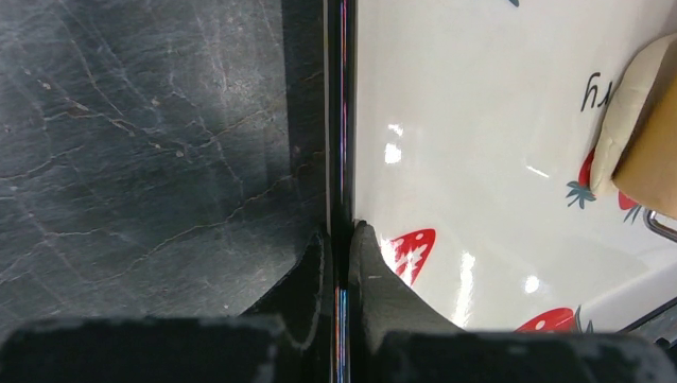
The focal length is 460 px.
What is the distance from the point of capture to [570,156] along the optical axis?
0.657 feet

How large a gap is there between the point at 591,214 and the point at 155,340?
24.3cm

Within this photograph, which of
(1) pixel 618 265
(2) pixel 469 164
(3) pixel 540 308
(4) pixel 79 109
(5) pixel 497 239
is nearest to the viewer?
(4) pixel 79 109

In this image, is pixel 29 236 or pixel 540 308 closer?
pixel 29 236

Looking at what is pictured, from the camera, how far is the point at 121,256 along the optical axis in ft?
0.405

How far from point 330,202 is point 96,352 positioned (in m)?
0.109

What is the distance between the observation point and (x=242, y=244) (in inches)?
5.53

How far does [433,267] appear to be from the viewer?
18.6cm

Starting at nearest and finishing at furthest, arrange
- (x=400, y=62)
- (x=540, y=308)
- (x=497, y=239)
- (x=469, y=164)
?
(x=400, y=62) < (x=469, y=164) < (x=497, y=239) < (x=540, y=308)

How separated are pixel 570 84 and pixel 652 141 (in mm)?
55

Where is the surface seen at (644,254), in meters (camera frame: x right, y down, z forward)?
(0.193, 0.039, 0.284)

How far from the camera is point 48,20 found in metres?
0.094

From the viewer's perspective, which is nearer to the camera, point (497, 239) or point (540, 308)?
point (497, 239)

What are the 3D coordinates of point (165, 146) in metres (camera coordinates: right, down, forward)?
(-0.044, -0.011, 0.117)

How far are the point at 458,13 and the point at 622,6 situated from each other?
0.278 feet

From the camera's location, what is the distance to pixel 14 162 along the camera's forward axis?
0.103 meters

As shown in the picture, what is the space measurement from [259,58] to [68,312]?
8.4 centimetres

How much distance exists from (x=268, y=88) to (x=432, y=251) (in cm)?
9.6

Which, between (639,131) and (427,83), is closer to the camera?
(427,83)

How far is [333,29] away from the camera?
4.79 inches

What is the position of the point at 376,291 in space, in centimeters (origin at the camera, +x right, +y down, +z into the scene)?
(0.8, 2.1, 9.5)

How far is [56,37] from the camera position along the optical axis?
0.096m

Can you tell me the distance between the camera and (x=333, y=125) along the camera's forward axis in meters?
0.134
